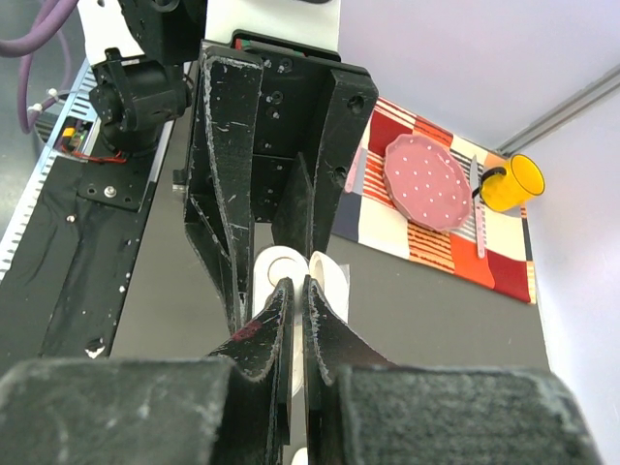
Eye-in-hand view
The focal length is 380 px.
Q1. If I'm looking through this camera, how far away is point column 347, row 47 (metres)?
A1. 0.68 metres

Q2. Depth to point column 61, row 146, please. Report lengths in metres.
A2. 0.45 metres

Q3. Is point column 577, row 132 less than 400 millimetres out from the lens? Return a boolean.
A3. false

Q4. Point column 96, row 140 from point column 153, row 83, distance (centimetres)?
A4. 15 centimetres

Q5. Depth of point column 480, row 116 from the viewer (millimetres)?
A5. 819 millimetres

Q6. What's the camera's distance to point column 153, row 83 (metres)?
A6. 0.38 metres

